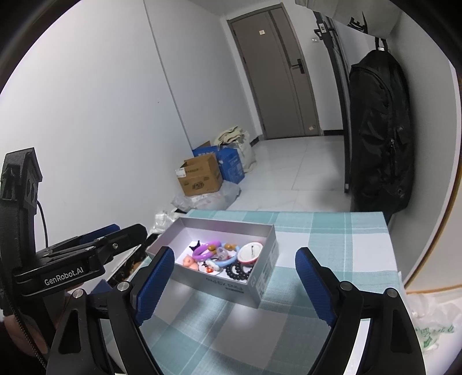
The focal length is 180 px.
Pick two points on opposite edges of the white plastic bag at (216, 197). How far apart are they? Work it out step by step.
True size ≈ 45.7 cm
Opposite edges: (179, 209), (240, 190)
Apparent size = √((240 - 179)² + (209 - 190)²) = 64 px
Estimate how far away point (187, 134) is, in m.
1.322
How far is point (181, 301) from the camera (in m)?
0.226
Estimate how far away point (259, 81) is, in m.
2.031
